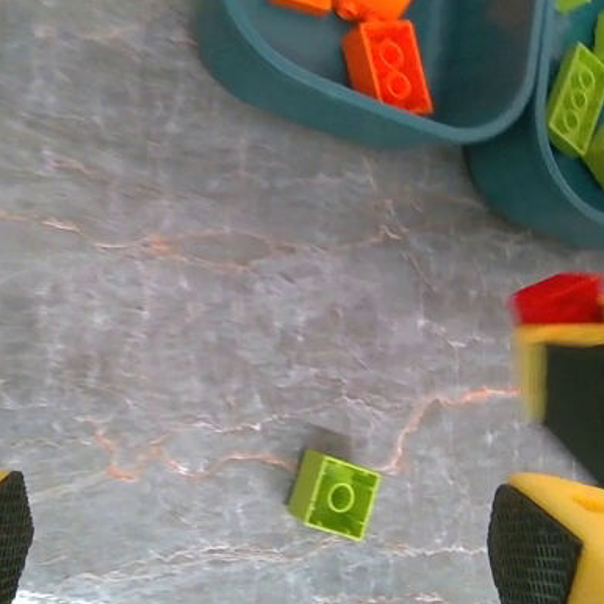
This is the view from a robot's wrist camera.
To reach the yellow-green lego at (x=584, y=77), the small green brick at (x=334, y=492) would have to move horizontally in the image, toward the right.
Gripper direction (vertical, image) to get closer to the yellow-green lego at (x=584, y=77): up.
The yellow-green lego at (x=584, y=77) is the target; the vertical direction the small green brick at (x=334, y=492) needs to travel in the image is up.
